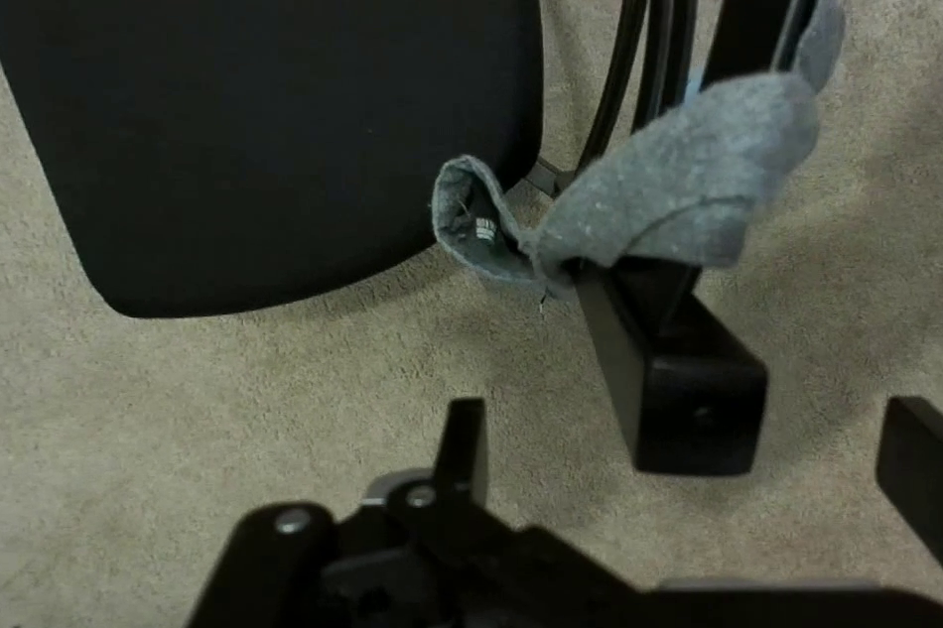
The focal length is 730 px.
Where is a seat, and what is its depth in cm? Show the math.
Location: (250, 125)
Edges: (40, 158), (535, 158)
Span in the image = 535 - 40 = 495 px
Real span: about 40.2 cm
Depth = focal length * real span / span in the image = 730 * 40.2 / 495 = 59.3 cm
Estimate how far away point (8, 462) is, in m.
1.308
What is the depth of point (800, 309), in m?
1.035
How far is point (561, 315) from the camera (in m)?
1.083
